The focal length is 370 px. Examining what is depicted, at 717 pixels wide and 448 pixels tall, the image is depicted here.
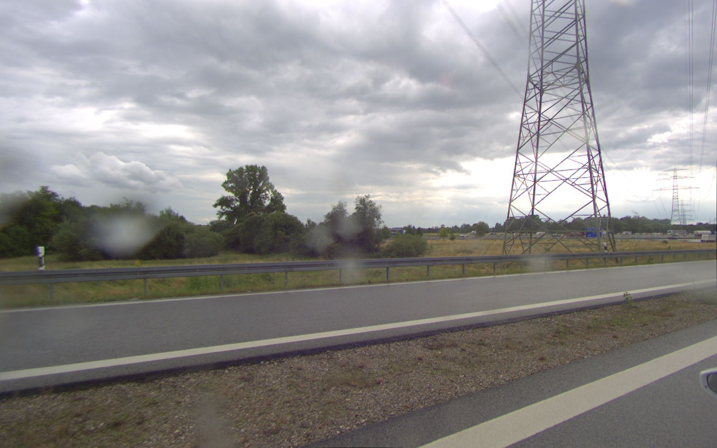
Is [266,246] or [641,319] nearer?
[641,319]

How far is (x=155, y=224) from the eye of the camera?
195ft

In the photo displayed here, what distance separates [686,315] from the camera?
22.6 feet

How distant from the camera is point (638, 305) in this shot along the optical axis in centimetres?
789

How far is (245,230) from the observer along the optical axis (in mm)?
74350

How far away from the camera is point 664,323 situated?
20.5ft

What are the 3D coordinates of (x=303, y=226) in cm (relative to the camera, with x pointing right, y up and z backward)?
(-1224, 11, -7751)

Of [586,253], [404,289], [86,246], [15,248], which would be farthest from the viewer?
[15,248]

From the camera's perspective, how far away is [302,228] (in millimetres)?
72418

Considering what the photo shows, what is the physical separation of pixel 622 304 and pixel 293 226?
65281 mm

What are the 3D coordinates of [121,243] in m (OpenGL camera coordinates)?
(-39.43, -2.64, -60.35)

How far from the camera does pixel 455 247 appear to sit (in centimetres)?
7208

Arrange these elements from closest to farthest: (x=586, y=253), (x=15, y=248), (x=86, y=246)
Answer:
(x=586, y=253)
(x=86, y=246)
(x=15, y=248)

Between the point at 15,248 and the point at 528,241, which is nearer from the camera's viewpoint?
the point at 528,241

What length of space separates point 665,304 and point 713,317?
1.49 metres

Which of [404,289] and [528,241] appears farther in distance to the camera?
[528,241]

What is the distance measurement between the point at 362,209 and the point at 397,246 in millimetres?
8452

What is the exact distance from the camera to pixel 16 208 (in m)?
72.5

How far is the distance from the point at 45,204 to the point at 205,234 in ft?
131

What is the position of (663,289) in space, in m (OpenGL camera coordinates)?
(8.04, -1.60, -9.79)

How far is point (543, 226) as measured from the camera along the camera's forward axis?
133ft

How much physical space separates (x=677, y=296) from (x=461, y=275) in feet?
20.3

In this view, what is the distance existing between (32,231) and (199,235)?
3726 cm
